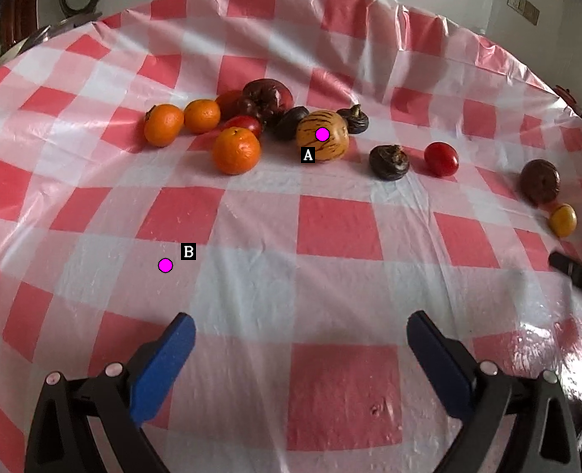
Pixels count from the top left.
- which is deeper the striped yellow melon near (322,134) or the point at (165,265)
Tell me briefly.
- The striped yellow melon near (322,134) is the farther one.
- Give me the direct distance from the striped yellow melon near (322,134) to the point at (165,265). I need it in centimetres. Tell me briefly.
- Best guess: 14.9 centimeters.
